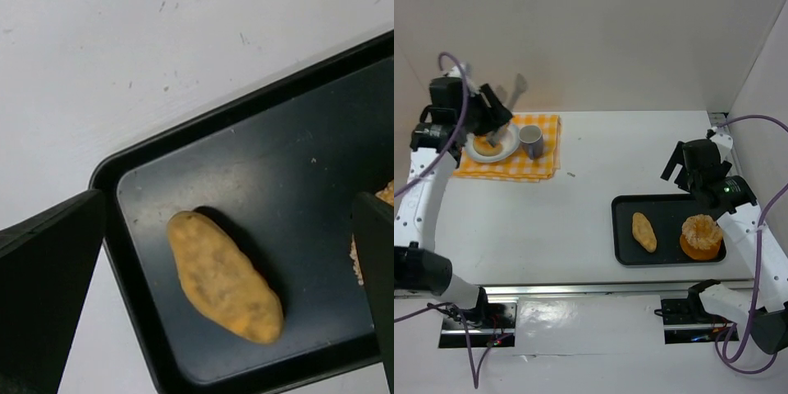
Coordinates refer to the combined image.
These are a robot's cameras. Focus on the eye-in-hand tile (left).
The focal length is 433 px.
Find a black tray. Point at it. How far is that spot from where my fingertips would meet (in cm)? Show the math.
Where the fingertips would meet: at (226, 201), depth ≈ 14.9 cm
Black tray: at (321, 194), depth ≈ 37.1 cm
Ahead = object depth − fingertip depth = 37.1 − 14.9 = 22.2 cm
Right of the fingertips ≈ 7.3 cm
Down from the fingertips ≈ 2.3 cm
Distance = √(ahead² + right² + down²) = √(22.2² + 7.3² + 2.3²) = 23.5 cm
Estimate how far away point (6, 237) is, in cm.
10.2
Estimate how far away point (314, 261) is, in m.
0.37
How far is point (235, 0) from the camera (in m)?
0.39
